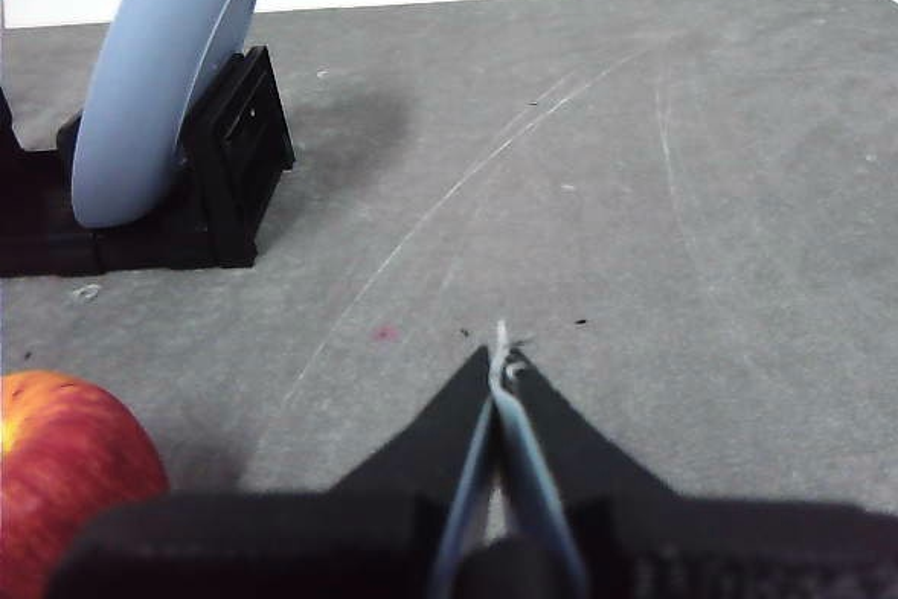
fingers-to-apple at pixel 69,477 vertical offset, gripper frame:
5.6 cm down.
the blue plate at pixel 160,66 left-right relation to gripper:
Left.
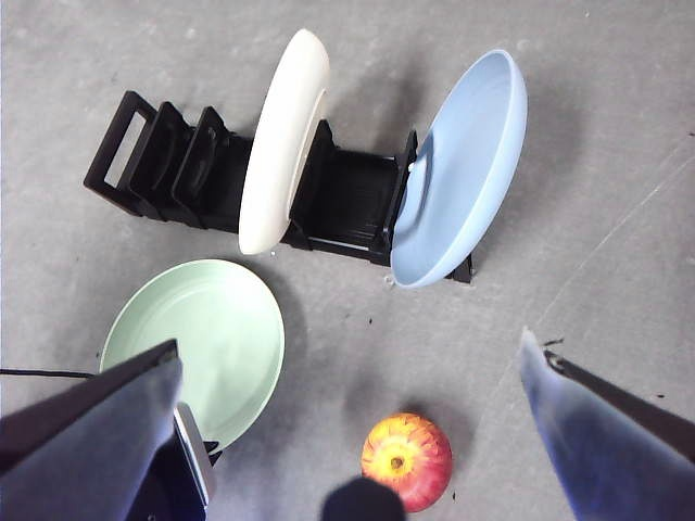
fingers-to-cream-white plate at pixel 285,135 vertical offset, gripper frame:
3.0 cm up.
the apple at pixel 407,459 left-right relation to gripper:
Right.
